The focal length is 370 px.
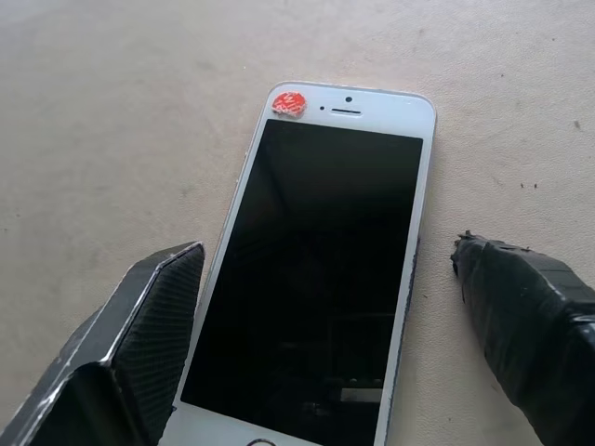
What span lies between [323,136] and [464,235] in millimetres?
53

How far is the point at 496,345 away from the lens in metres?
0.079

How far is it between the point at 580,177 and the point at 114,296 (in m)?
0.125

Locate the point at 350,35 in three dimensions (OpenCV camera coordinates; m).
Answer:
(0.022, -0.073, 0.143)

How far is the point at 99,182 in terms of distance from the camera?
0.467 ft

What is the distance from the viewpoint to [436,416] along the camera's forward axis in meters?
0.090

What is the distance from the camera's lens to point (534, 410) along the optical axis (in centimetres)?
6.7

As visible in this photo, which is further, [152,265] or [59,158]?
[59,158]

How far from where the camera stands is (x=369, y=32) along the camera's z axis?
0.464 feet

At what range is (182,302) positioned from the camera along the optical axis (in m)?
0.084

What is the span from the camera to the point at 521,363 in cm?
7.0

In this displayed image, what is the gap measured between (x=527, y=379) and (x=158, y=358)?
7.0cm

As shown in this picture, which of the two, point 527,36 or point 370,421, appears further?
point 527,36

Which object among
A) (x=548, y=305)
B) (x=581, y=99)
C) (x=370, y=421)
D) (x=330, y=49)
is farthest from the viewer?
(x=330, y=49)

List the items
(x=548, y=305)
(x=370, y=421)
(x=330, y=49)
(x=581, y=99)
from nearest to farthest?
1. (x=548, y=305)
2. (x=370, y=421)
3. (x=581, y=99)
4. (x=330, y=49)

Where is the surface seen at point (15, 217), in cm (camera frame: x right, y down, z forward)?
(-11.0, -0.2, 14.4)

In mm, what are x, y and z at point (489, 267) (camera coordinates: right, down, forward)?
(45, 10, 82)

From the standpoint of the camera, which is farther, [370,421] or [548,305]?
[370,421]

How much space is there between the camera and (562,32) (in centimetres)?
12.4

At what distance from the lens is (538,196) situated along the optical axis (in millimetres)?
106

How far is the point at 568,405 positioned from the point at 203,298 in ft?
0.286

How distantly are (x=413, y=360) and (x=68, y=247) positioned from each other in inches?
4.82
